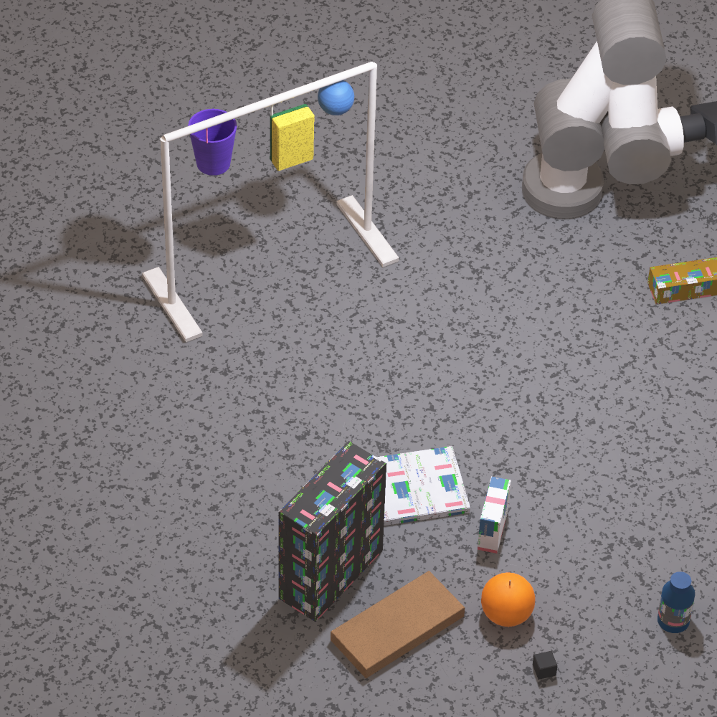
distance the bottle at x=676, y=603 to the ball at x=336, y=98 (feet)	3.1
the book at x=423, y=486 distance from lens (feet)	13.4
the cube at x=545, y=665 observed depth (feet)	12.7
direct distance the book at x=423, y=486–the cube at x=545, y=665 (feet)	1.2
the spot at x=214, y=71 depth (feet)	15.4
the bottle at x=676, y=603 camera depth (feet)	12.8
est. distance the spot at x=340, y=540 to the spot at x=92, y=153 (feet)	3.3
